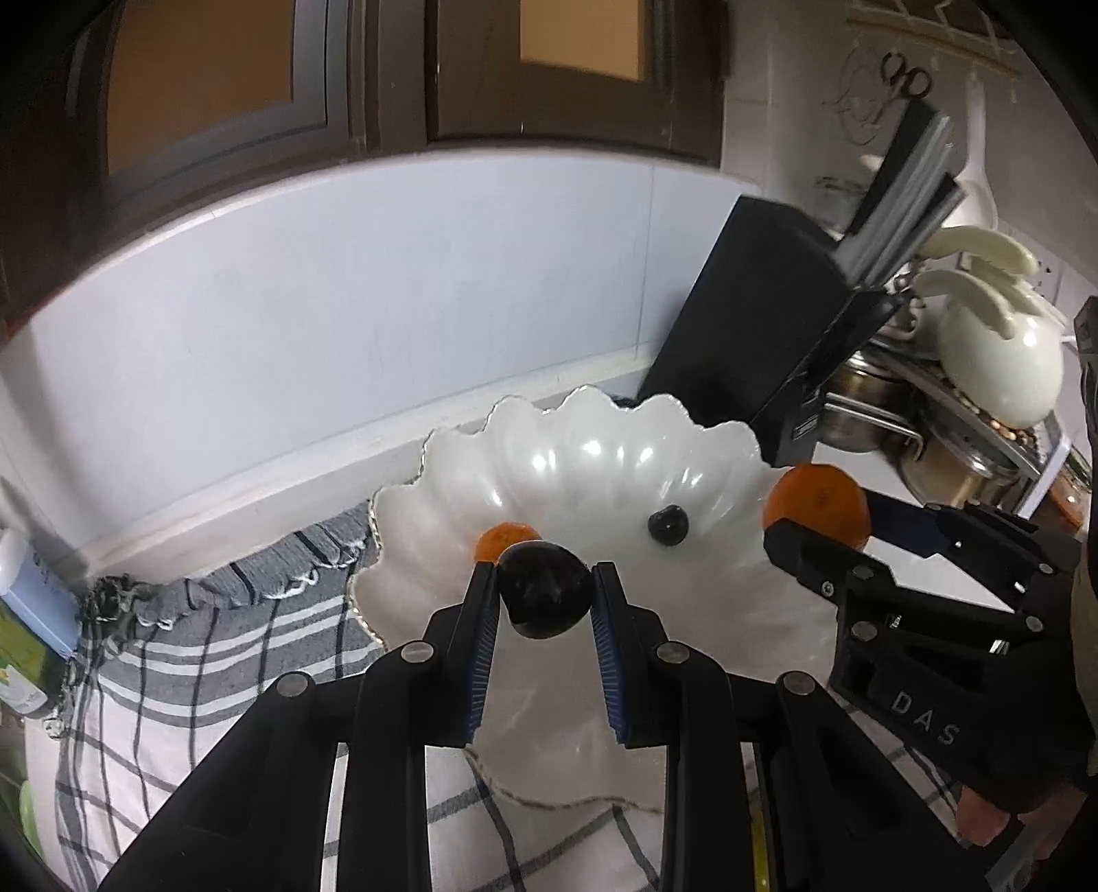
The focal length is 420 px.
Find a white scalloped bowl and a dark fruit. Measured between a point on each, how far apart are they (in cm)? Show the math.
White scalloped bowl: pixel (581, 472), depth: about 31.6 cm
Dark fruit: pixel (547, 589), depth: about 11.0 cm
Gap in the image plane: about 3.9 cm
Depth gap = 31.6 - 11.0 = 20.6 cm
Distance = sqrt(gap in the image plane^2 + depth gap^2) = sqrt(3.9^2 + 20.6^2) = 21.0 cm
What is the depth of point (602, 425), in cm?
31.8
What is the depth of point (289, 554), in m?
0.271
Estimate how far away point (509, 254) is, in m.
0.285
